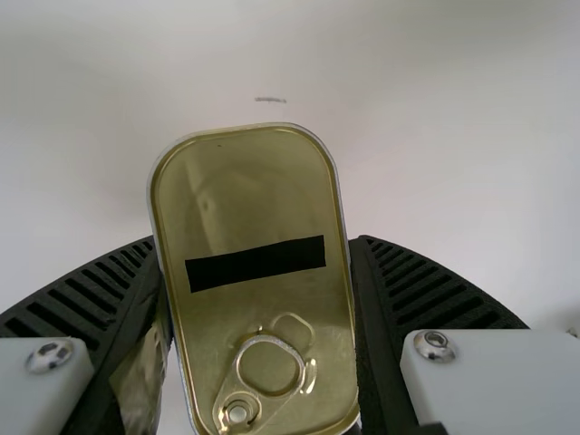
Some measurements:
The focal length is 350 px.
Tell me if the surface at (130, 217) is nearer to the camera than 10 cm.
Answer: no
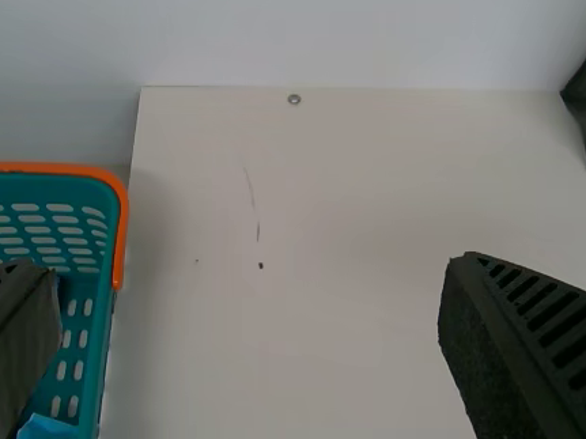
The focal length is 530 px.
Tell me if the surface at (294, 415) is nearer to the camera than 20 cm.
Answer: no
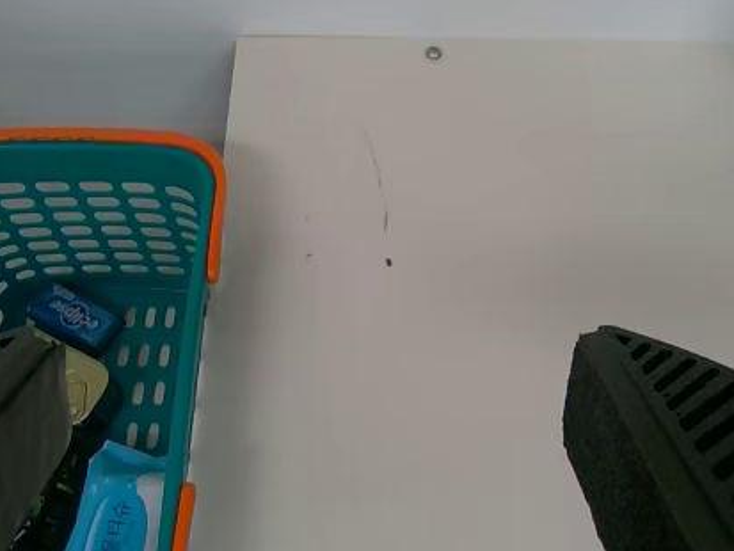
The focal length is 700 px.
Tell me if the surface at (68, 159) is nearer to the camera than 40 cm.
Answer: no
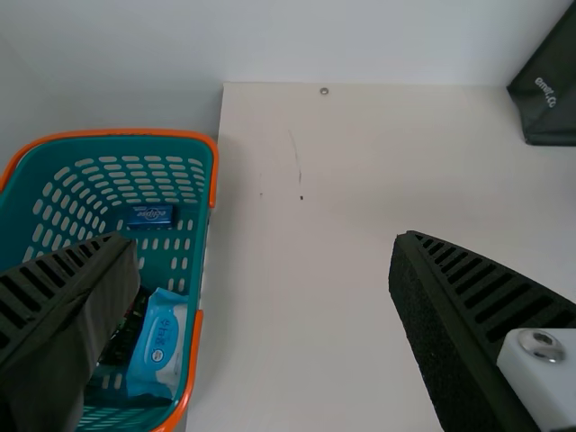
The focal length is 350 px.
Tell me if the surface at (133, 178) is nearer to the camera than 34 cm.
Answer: no
